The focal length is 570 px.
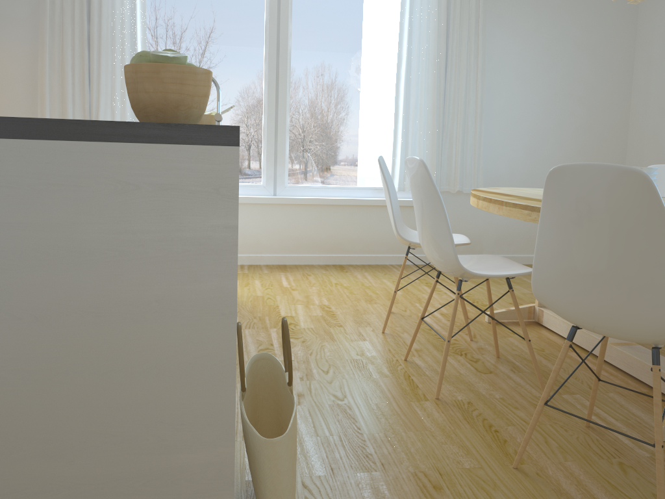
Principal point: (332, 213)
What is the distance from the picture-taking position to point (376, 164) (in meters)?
4.77

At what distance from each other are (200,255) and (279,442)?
420 millimetres

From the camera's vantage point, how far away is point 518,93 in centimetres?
482

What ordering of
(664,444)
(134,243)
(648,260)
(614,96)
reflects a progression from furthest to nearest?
1. (614,96)
2. (664,444)
3. (648,260)
4. (134,243)

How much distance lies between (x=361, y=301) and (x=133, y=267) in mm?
2537

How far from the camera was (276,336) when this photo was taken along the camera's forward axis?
283 centimetres

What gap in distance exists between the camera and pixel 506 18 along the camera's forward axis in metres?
4.73

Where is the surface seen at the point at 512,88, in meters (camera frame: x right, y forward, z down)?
(1.50, 4.80, -1.05)

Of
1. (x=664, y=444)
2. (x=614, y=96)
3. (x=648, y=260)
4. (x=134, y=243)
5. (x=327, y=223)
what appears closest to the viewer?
(x=134, y=243)

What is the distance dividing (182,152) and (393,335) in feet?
6.67

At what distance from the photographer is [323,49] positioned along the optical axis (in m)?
4.60

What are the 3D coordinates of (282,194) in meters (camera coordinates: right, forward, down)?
(-0.41, 4.63, -0.15)

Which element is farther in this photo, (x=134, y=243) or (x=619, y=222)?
(x=619, y=222)

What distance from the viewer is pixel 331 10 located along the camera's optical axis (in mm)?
4573

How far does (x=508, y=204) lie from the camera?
2.41 m

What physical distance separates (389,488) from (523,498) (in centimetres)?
36

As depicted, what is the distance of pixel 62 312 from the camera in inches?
43.0

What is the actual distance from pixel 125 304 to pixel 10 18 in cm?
388

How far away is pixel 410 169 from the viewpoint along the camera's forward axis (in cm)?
228

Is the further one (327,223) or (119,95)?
(327,223)

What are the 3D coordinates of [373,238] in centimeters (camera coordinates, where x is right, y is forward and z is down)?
(33, 474, 21)

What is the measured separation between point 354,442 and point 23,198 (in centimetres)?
124

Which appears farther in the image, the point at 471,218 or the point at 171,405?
the point at 471,218
